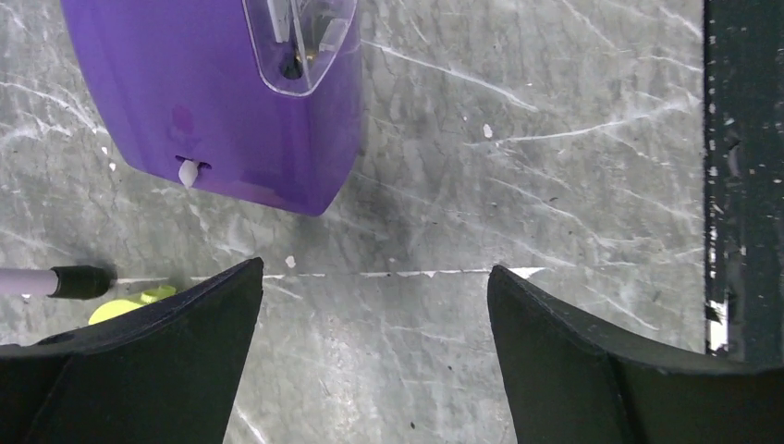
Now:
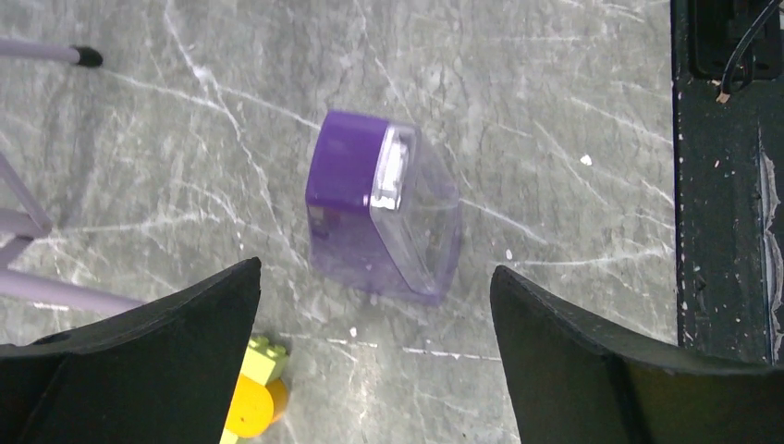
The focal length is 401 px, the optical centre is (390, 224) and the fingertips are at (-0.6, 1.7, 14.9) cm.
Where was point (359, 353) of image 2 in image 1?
[302, 288]
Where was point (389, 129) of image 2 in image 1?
out of view
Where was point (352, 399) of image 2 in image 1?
[303, 346]
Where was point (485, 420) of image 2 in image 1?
[475, 346]
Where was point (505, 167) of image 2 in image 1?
[472, 8]
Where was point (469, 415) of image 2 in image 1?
[454, 344]
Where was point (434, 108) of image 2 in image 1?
out of view
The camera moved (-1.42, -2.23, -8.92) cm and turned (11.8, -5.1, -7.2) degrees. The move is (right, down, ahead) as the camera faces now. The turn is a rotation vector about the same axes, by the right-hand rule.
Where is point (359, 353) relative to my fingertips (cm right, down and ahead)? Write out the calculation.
Match in image 1: (302, 288)
Lens distortion: small
With the camera's turn undone = (302, 288) rotated by (-11.8, 5.1, 7.2) degrees = (322, 365)
Shift in x = 322 − 359 = -37 px
Pixels from centre = 322 − 390 = -68 px
Depth = (focal length × move right − pixels from centre × move ahead) ÷ shift = (401 × (-1.42) − (-68) × (-8.92)) ÷ (-37) = (-569.42 − 606.56) ÷ (-37) = -1175.98 ÷ (-37) = 31.8 cm
Right of the camera = (x − centre x) × depth ÷ focal length = (359 − 390) × 31.8 ÷ 401 = -2.5 cm
Down from the camera = (y − centre y) × depth ÷ focal length = (353 − 224) × 31.8 ÷ 401 = 10.2 cm
From the fingertips = (right, down, depth) − fingertips = (-2.5, 10.2, 31.8) − (-0.6, 1.7, 14.9) = (-1.9, 8.5, 16.9) cm
Between the fingers? no
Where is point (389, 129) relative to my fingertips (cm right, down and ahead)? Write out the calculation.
Match in image 1: out of view, so can't triangulate
Estimated depth ≈ 14.6 cm
Right of the camera = (x − centre x) × depth ÷ focal length = (389 − 390) × 14.6 ÷ 401 = 0.0 cm
Down from the camera = (y − centre y) × depth ÷ focal length = (129 − 224) × 14.6 ÷ 401 = -3.5 cm
From the fingertips = (right, down, depth) − fingertips = (0.0, -3.5, 14.6) − (-0.6, 1.7, 14.9) = (0.6, -5.2, -0.3) cm
Between the fingers? no
